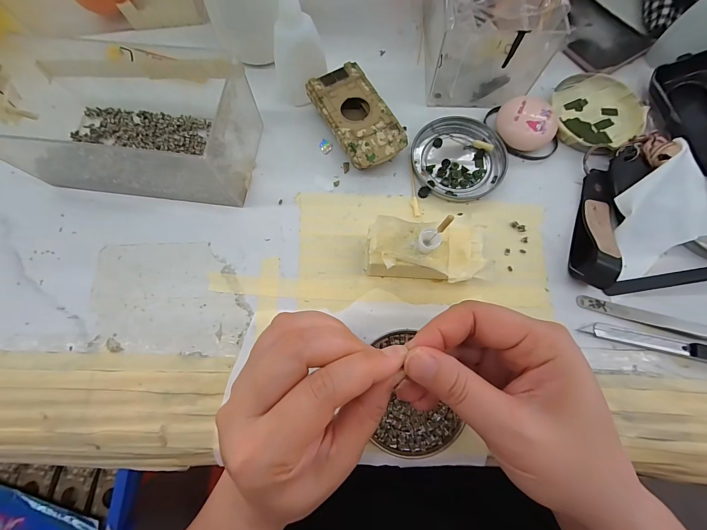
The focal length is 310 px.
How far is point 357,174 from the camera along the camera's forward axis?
0.271 meters

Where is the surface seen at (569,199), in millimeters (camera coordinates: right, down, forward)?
(182, -56, 261)

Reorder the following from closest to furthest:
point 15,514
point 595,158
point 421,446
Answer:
point 421,446 < point 595,158 < point 15,514

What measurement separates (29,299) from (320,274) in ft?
0.754

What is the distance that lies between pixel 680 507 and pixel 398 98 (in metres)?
1.581

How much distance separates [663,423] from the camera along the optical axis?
0.674ft

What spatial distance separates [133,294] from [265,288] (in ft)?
0.338

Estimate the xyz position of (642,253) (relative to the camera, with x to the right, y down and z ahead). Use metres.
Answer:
(0.225, -0.009, 0.241)

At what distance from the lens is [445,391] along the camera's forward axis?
0.468 feet

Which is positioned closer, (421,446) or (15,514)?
(421,446)

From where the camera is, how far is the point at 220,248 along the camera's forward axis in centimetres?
25.4

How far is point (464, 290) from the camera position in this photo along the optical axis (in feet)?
0.782

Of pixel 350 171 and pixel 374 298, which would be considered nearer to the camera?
pixel 374 298

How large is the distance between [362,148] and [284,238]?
97 mm

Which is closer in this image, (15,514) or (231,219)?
(231,219)

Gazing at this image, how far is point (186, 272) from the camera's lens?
9.77 inches

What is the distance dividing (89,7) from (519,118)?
0.423 m

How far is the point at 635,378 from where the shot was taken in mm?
217

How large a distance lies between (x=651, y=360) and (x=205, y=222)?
0.357 m

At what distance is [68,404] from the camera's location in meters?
0.214

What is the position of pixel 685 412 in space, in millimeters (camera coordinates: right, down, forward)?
(221, 98, 206)

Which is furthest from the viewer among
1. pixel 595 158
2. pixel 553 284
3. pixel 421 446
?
pixel 595 158

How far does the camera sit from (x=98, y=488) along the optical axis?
1.447 feet
